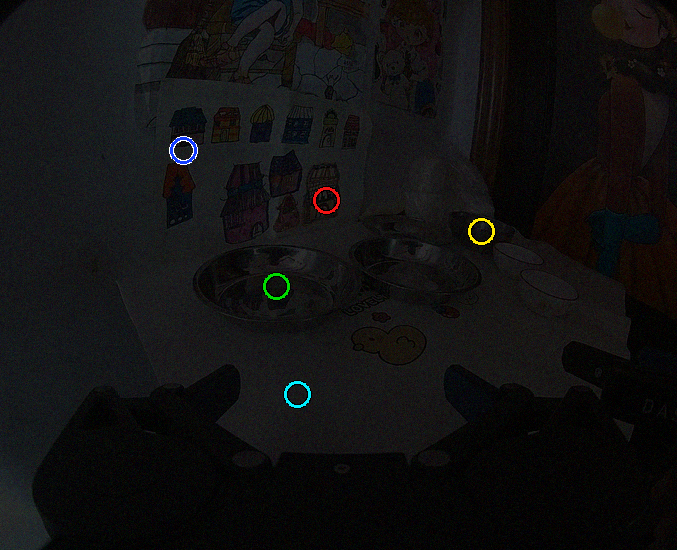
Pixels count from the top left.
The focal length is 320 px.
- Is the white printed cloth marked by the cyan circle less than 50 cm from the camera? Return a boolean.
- True
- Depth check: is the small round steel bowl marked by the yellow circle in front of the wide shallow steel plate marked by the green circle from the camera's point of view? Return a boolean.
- False
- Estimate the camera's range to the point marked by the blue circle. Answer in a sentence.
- The point marked by the blue circle sits about 31.1 cm away.
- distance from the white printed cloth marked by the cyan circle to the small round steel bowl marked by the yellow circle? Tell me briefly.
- Around 41.3 cm.
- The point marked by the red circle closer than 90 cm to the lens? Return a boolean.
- True
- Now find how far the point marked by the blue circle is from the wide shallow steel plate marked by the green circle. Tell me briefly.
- approx 19.9 cm
